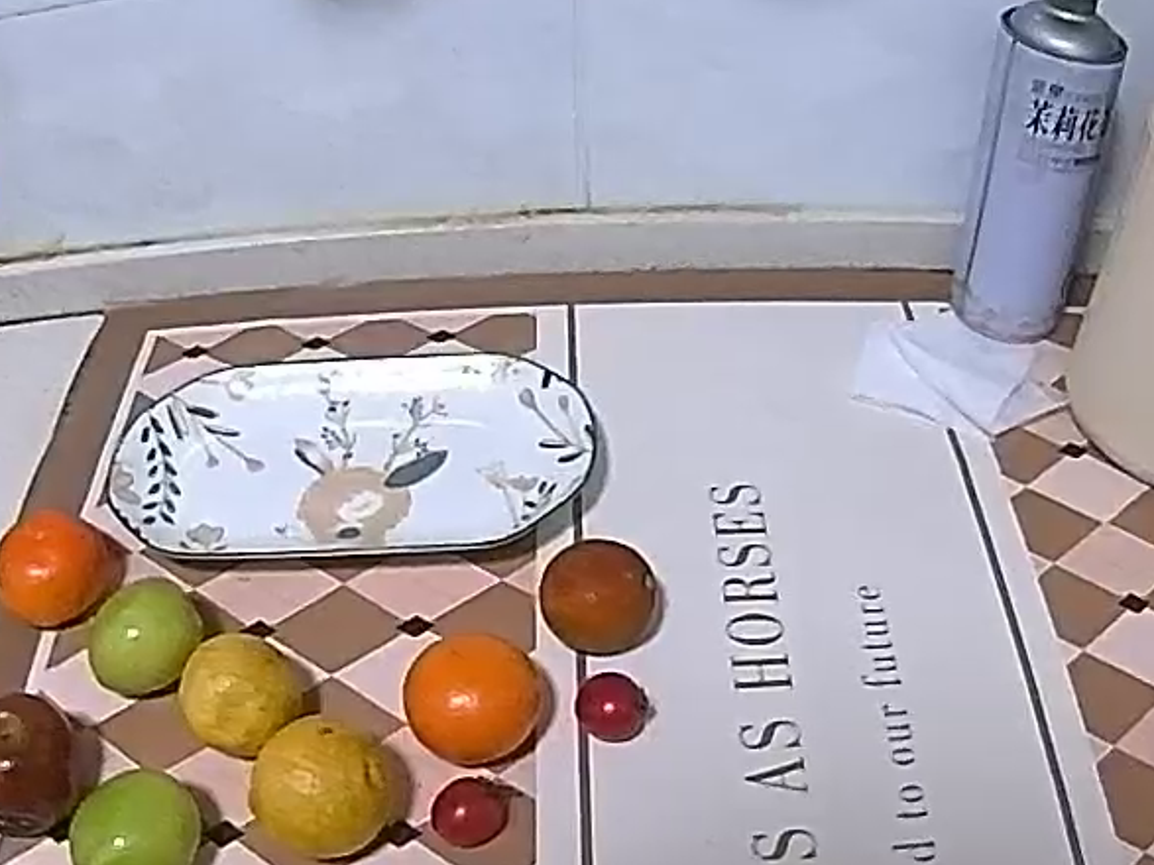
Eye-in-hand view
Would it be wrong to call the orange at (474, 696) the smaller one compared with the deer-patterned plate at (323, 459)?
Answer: no
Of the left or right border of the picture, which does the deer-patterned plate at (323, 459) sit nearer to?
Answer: left
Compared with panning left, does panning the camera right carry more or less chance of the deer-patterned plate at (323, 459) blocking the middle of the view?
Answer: less
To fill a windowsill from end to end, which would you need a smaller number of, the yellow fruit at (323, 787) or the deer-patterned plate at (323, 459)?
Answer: the deer-patterned plate
